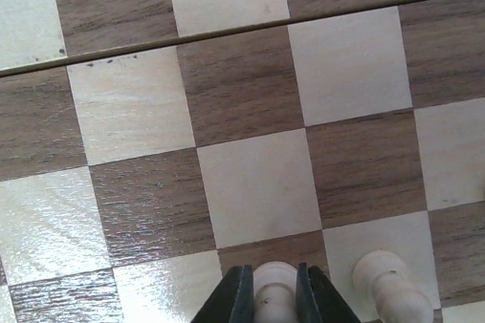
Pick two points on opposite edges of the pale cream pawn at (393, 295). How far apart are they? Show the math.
Actual size: about 1.1 cm
Edge pixels: (377, 309), (411, 281)
Apparent size = sqrt((411 - 377)^2 + (309 - 281)^2) = 44 px
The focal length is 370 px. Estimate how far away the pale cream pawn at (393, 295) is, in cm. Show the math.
Distance from the camera = focal length * actual size / apparent size = 370 * 1.1 / 44 = 9.3 cm
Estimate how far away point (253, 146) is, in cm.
10.4
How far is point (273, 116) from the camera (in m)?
0.103
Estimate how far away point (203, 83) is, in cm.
10.2
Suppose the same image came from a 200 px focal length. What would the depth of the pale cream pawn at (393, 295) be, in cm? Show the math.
Distance from the camera = focal length * actual size / apparent size = 200 * 1.1 / 44 = 5.0 cm
